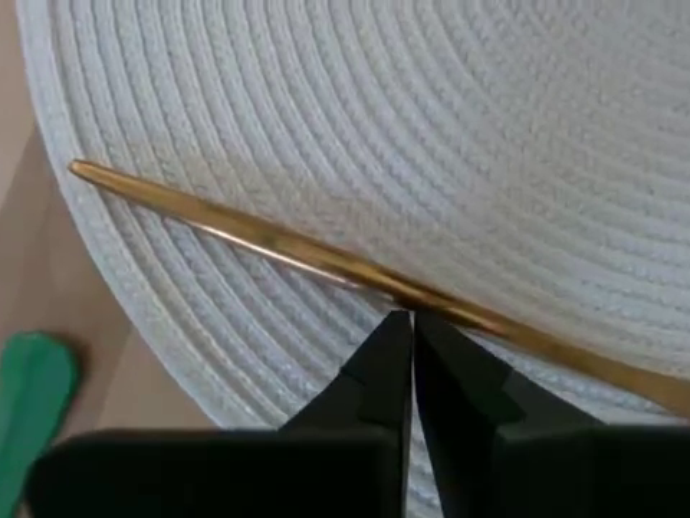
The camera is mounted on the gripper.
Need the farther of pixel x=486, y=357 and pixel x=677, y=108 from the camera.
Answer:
Pixel x=677, y=108.
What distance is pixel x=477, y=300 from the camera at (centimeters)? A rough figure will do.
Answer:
11 centimetres.
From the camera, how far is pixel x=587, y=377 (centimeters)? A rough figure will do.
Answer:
11 centimetres.
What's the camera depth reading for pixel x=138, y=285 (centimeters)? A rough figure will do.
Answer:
12 centimetres.
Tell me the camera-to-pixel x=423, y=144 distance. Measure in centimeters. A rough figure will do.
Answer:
12 centimetres.
